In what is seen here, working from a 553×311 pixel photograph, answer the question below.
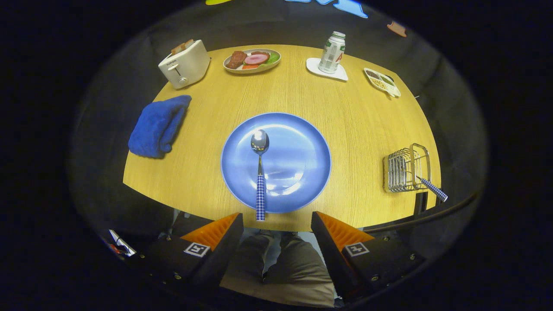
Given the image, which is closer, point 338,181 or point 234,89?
point 338,181

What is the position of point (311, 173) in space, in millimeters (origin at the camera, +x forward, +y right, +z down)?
(262, 60, 27)

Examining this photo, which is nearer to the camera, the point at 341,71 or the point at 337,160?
the point at 337,160

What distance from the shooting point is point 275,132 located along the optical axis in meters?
0.29

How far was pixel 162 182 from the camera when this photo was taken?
27.0cm

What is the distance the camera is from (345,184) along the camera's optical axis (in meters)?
0.27

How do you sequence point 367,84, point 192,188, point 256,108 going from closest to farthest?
point 192,188 → point 256,108 → point 367,84

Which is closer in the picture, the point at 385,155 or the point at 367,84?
the point at 385,155

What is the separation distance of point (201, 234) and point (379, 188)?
33.9cm

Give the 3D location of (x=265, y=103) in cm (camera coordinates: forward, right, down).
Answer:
(32.2, -3.7, -16.4)

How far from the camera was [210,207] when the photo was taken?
10.06 inches

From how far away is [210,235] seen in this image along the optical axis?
0.291 ft

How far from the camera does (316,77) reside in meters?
0.35

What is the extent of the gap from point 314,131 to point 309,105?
103mm

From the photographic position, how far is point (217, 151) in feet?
0.95

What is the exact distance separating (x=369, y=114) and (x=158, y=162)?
23.85 inches

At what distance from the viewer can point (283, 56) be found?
397 millimetres

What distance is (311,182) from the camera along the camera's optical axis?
25.3cm

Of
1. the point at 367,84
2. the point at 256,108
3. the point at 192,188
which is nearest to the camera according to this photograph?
the point at 192,188

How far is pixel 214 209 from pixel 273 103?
311 millimetres

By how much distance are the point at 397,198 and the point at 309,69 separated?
0.50 meters

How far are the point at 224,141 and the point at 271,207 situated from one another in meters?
0.19

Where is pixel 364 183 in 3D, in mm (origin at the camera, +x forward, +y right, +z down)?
(266, 184, 56)
